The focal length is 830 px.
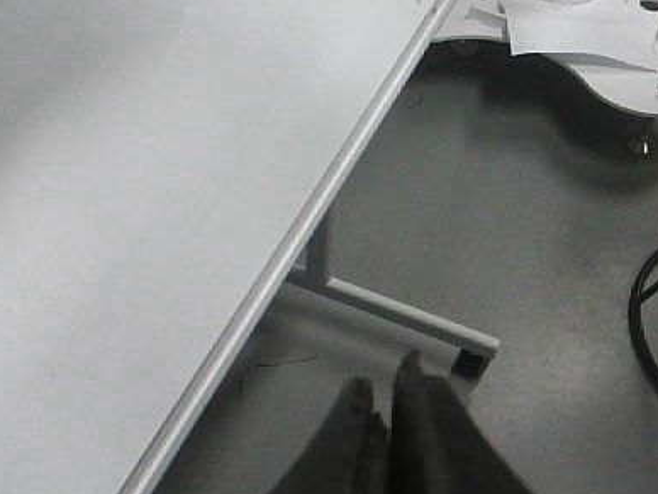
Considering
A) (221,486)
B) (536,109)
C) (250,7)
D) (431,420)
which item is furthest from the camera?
(536,109)

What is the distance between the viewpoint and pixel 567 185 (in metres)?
1.698

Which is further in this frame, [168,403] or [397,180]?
[397,180]

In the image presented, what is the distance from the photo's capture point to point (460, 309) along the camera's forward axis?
4.848ft

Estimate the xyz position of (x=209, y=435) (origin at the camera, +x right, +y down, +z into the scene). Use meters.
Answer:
(-0.179, 0.283, 1.274)

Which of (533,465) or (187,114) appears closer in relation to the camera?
(187,114)

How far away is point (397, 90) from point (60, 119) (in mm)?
299

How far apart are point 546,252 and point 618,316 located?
0.183m

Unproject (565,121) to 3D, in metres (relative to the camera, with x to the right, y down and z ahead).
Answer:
(0.529, -0.281, 1.827)

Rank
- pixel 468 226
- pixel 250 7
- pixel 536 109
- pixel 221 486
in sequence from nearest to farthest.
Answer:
pixel 250 7
pixel 221 486
pixel 468 226
pixel 536 109

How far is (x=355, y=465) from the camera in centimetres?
9.8

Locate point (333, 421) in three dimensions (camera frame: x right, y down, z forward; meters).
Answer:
(0.001, 0.023, 0.110)

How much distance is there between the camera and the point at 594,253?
5.183ft

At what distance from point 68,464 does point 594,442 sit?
1.090 m

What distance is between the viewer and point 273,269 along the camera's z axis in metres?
0.529

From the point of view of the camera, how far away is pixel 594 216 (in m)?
1.646

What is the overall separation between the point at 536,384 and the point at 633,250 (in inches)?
15.46

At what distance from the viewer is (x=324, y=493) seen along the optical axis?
90 mm

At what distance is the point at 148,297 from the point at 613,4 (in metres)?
1.713

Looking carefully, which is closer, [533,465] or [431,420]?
[431,420]

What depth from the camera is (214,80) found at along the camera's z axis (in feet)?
1.557

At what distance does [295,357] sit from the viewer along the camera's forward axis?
1.365 metres

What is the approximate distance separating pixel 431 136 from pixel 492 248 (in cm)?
32.3
